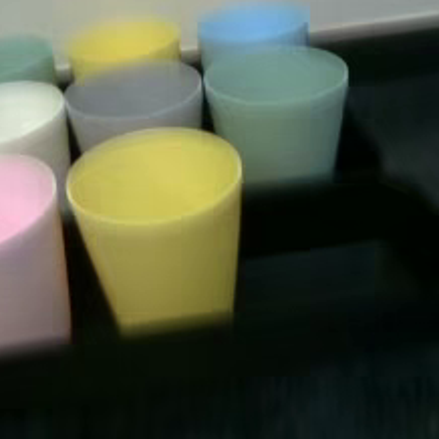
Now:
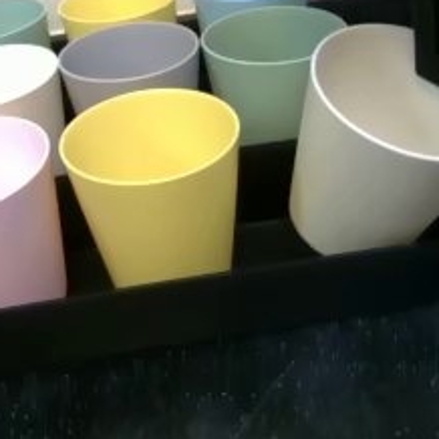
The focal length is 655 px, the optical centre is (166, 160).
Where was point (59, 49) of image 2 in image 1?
[65, 87]
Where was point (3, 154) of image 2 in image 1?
[10, 192]
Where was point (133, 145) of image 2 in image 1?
[138, 185]
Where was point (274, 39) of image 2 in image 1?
[276, 78]
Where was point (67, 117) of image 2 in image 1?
[73, 155]
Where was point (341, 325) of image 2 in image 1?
[341, 364]
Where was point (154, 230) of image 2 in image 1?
[158, 271]
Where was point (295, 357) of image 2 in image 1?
[296, 397]
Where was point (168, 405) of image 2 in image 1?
out of view
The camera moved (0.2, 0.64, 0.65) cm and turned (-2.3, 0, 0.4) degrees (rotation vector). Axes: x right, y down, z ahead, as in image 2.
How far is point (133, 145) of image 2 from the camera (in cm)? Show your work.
In image 1: (138, 185)
Lens distortion: small
Corrected for the turn = (138, 185) rotated by (2.3, 0, -0.4) degrees = (138, 159)
Parallax in y = 159 − 145 = 14 px
Pixels from centre = 159 − 160 = -1 px
Depth = (focal length × move down − pixels from centre × move ahead) / parallax = (655 × 0.64 − (-1) × 0.65) / 14 = (419.2 − (-0.65)) / 14 = 419.85 / 14 = 30.0 cm
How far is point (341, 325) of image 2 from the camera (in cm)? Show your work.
In image 1: (341, 364)
Lens distortion: small
Corrected for the turn = (341, 364) rotated by (2.3, 0, -0.4) degrees = (340, 334)
Parallax in y = 334 − 325 = 9 px, too small to triangulate
Estimated depth ≈ 28.9 cm
